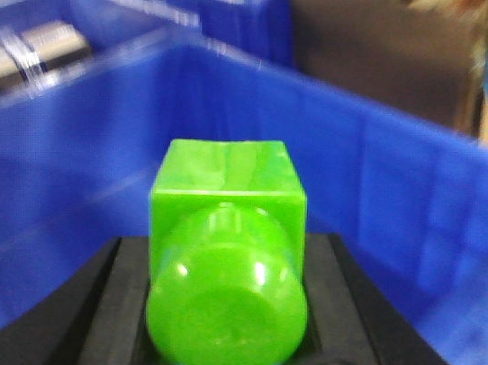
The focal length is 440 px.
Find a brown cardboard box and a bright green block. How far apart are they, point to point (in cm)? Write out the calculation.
Brown cardboard box: pixel (389, 32), depth ≈ 52.1 cm
Bright green block: pixel (229, 180), depth ≈ 10.0 cm
Difference across the image ≈ 24.1 cm
Depth difference = 52.1 - 10.0 = 42.1 cm
Distance = sqrt(difference across the image^2 + depth difference^2) = sqrt(24.1^2 + 42.1^2) = 48.5 cm
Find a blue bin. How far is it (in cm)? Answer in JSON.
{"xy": [380, 186], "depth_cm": 38.5}
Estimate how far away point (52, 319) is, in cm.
8.0
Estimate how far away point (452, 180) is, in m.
0.327
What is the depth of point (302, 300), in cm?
8.7
